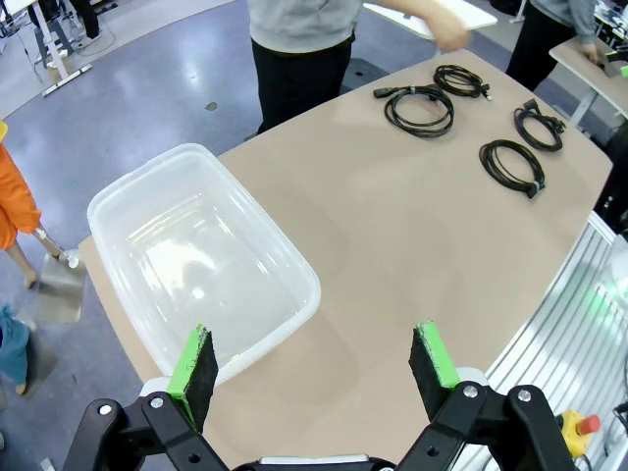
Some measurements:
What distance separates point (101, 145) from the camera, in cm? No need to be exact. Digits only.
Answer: 190
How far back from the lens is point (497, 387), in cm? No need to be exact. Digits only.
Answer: 59
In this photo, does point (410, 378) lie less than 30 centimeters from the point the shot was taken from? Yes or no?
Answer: no
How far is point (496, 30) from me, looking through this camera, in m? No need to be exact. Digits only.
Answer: 3.01
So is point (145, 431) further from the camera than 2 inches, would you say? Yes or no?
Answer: yes
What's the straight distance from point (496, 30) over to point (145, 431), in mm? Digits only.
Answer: 4279
